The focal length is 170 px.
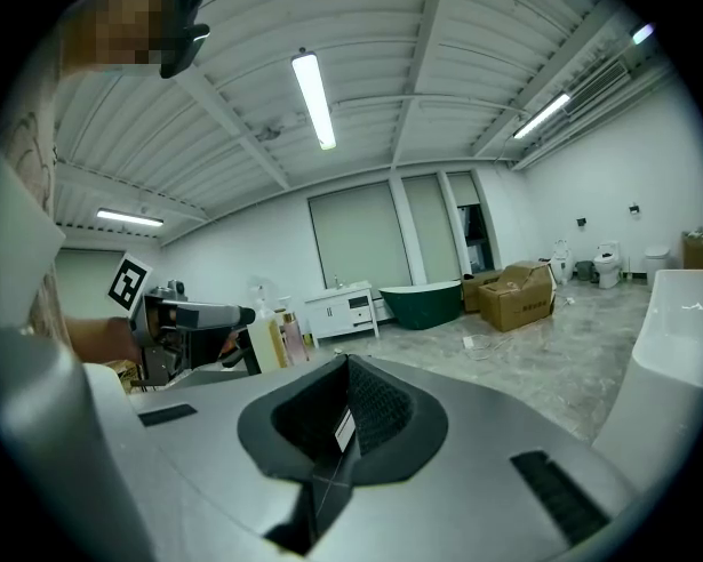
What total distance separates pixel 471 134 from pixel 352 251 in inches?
121.49

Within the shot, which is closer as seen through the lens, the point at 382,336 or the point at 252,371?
the point at 252,371

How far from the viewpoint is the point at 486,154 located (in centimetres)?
249.5

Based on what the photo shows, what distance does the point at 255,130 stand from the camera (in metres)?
1.283

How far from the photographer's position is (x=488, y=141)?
1.991 m

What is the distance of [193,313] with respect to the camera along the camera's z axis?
0.152 meters

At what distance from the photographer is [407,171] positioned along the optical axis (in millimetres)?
2823

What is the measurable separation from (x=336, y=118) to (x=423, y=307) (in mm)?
2711

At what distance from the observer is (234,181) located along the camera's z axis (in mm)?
2247

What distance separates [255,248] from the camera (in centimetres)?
300.7

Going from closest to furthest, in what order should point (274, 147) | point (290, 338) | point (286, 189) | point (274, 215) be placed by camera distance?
point (290, 338) → point (274, 147) → point (286, 189) → point (274, 215)

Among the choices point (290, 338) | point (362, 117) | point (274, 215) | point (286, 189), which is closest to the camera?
point (290, 338)

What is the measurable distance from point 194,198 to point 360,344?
3674 mm

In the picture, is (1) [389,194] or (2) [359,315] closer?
(2) [359,315]

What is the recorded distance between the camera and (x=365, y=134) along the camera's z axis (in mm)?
2010

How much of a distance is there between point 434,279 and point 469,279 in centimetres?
72.5

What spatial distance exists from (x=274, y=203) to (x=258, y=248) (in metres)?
0.908

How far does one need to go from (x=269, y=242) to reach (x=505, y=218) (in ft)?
15.491

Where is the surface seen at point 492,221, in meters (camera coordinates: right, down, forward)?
(2.775, -1.157, 2.746)

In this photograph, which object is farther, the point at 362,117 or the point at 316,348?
the point at 316,348

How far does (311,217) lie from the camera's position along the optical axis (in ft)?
9.893

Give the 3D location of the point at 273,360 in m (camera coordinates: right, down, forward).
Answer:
(-0.235, 0.243, 0.475)

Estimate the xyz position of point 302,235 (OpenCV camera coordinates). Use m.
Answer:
(-0.886, -0.811, 2.983)
